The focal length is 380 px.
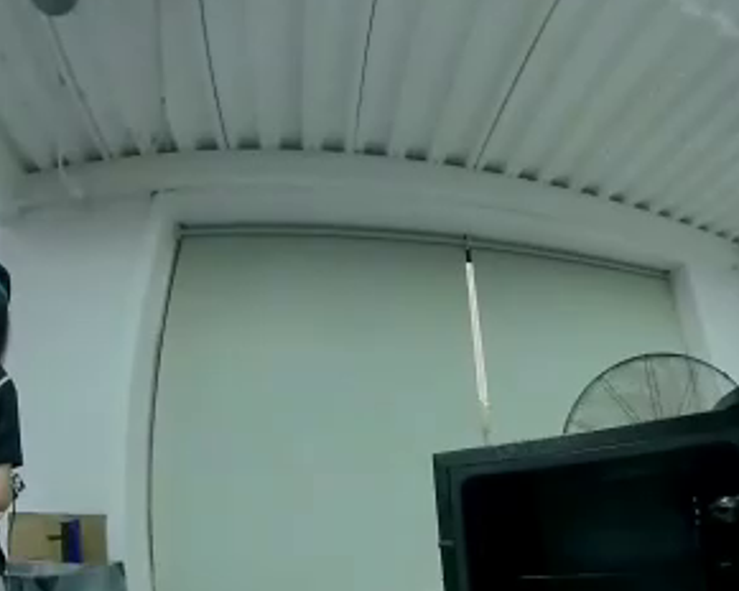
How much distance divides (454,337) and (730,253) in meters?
2.70

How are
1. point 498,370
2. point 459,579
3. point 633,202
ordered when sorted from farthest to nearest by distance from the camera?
point 633,202, point 498,370, point 459,579

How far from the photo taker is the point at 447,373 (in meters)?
2.06

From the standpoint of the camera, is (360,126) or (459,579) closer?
(459,579)

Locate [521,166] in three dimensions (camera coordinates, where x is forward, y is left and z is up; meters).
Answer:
(2.417, -0.917, 0.868)

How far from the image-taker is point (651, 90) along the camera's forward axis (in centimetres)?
176.1

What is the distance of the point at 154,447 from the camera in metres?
1.80

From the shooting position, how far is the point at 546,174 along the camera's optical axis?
2434 mm

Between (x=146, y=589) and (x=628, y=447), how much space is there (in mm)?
2093

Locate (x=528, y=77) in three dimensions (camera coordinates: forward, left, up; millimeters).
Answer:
(1870, -728, 1163)

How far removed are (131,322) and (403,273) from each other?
1.47 meters

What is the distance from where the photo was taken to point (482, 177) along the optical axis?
2440 mm

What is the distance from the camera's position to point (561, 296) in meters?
2.39

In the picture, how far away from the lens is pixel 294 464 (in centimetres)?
178.9

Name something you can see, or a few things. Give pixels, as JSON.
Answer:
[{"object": "fridge", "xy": [643, 533]}]

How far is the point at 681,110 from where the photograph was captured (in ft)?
5.94

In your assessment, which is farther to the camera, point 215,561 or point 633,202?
point 633,202

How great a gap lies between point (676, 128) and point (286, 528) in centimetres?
313.0
